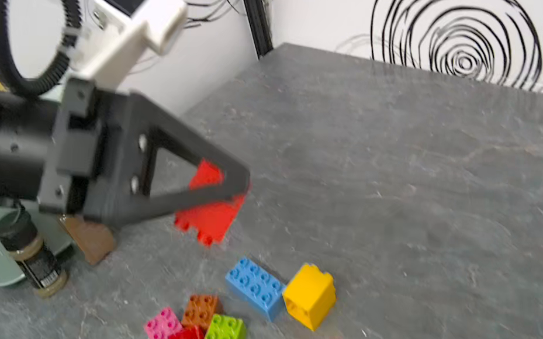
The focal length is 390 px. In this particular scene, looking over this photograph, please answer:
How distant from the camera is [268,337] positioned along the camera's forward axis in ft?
1.270

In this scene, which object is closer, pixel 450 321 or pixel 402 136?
pixel 450 321

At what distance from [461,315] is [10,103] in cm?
38.0

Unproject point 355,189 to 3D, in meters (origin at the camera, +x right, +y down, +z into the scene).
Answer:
(0.102, 0.021, 0.502)

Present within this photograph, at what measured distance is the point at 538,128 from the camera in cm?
50.9

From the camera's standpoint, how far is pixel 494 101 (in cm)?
56.4

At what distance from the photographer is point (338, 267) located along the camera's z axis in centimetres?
42.6

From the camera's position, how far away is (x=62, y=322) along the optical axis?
450 millimetres

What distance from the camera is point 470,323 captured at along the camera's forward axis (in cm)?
36.1

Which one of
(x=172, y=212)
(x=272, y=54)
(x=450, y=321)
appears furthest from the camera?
(x=272, y=54)

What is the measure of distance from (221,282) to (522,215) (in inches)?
12.67

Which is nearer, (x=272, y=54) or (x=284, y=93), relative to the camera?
(x=284, y=93)

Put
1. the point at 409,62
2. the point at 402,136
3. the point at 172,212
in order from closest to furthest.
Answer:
the point at 172,212
the point at 402,136
the point at 409,62

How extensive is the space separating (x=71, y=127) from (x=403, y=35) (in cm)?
61.0

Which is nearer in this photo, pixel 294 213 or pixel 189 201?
pixel 189 201

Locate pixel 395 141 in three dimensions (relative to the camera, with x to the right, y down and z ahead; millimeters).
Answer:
(166, -37, 547)

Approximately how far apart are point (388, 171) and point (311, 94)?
0.745 feet

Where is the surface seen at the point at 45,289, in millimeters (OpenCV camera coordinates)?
(-280, 136, 472)

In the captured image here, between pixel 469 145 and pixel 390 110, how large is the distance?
125mm

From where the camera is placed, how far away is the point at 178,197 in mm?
211

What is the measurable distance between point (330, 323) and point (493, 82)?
0.430 m

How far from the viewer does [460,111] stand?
0.563 metres

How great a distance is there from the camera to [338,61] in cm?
75.1
